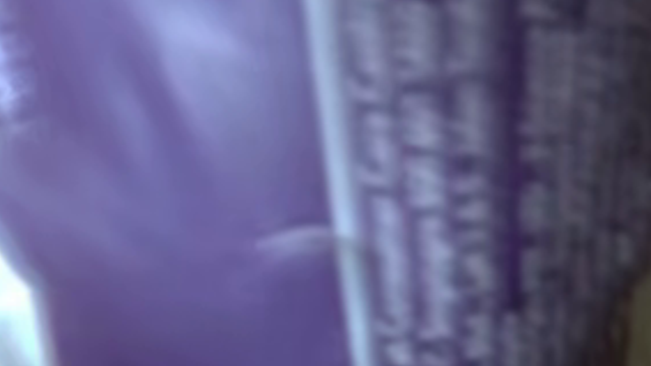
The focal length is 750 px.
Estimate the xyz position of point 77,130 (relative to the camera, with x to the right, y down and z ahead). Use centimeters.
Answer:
(-1.7, -0.4, 5.3)

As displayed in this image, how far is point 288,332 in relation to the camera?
54mm

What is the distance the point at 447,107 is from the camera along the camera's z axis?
0.153 feet

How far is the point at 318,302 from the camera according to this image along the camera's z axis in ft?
0.17

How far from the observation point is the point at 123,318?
5.6 cm

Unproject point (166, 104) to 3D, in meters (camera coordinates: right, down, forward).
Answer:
(-0.010, -0.005, 0.050)

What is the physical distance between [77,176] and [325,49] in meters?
0.02

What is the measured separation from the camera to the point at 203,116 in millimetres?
50

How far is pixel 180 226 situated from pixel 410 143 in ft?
0.06

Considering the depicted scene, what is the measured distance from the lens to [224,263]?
0.05m

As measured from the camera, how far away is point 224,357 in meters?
0.06

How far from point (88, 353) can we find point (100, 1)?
0.03 meters

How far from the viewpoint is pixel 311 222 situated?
0.05m

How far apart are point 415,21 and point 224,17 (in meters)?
0.01

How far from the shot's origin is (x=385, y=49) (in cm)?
4.5

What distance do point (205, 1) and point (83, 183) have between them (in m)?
0.02

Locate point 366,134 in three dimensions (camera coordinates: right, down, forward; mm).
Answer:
(3, -3, 48)
